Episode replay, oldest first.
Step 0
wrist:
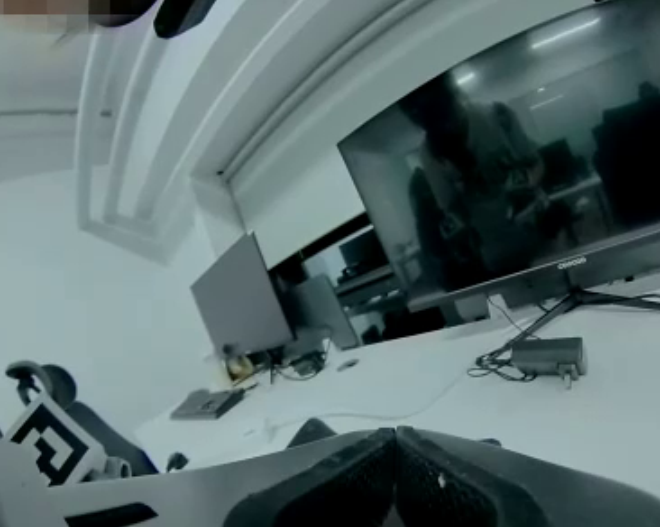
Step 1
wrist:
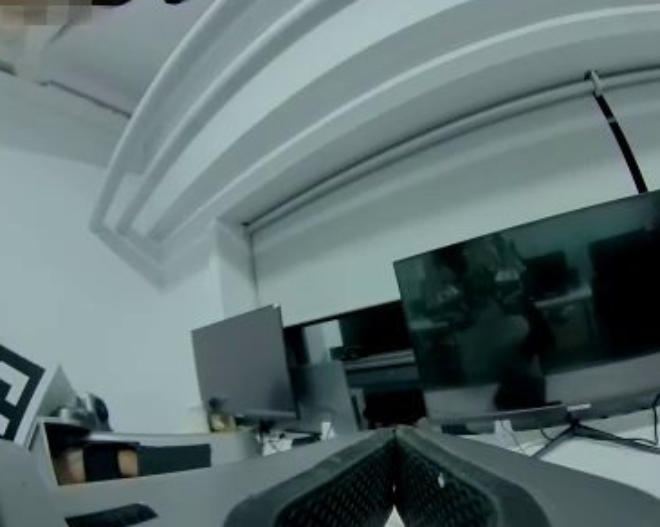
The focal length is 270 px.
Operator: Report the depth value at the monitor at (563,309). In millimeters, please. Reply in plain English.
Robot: The distance from the camera to the monitor at (563,309) is 347 mm.
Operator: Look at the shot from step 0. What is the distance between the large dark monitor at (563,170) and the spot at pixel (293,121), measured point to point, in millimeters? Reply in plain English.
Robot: Taking depth into account, the large dark monitor at (563,170) and the spot at pixel (293,121) are 1077 mm apart.
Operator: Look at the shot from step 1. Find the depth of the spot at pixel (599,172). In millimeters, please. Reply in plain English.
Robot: The distance between the camera and the spot at pixel (599,172) comes out to 589 mm.
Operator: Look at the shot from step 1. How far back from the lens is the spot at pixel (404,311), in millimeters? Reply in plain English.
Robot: The spot at pixel (404,311) sits 530 mm from the camera.
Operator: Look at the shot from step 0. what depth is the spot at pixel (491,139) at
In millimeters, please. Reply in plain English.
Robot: Looking through the camera, the spot at pixel (491,139) is about 344 mm away.
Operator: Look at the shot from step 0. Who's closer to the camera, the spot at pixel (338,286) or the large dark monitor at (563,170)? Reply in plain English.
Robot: Checking the spot at pixel (338,286) against the large dark monitor at (563,170), the one with less depth is the large dark monitor at (563,170).
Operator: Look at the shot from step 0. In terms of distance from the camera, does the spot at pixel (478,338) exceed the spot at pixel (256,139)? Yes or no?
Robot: No
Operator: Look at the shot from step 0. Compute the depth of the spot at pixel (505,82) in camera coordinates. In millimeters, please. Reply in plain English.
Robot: The z-distance from the camera to the spot at pixel (505,82) is 310 mm.
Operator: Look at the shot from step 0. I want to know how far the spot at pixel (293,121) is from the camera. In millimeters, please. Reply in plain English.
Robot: The distance from the camera to the spot at pixel (293,121) is 1133 mm.
